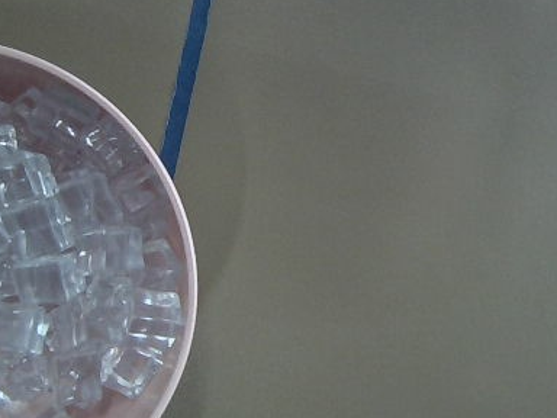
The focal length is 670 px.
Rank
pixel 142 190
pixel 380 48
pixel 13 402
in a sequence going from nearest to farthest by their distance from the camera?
pixel 142 190 < pixel 13 402 < pixel 380 48

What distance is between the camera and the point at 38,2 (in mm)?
372

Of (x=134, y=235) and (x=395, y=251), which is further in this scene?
(x=395, y=251)

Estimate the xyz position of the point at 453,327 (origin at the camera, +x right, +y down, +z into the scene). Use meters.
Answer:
(0.099, 0.067, 0.376)

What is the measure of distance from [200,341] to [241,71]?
0.152m

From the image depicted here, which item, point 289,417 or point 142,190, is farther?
point 289,417

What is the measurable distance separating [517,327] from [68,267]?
0.794 ft

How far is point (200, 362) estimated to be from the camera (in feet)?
1.254

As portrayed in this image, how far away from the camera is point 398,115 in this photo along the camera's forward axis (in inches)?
14.51

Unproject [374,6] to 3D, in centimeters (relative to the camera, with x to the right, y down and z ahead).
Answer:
(5.3, -11.2, 36.5)

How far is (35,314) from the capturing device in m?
0.326

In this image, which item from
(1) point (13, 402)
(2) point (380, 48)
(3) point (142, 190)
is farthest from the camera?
(2) point (380, 48)

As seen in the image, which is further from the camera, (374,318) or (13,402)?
(374,318)

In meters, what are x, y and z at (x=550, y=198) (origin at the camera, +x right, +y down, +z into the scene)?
(0.154, -0.006, 0.368)

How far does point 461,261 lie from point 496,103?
0.299ft

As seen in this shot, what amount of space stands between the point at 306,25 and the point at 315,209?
0.334 ft

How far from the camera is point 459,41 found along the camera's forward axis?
1.194ft

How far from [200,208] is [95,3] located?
4.88 inches

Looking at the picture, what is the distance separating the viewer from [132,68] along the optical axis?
0.373m

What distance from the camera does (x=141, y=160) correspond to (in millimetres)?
305

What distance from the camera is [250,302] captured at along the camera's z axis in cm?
37.9

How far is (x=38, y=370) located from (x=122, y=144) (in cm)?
11.8

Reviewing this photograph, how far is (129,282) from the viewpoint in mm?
324
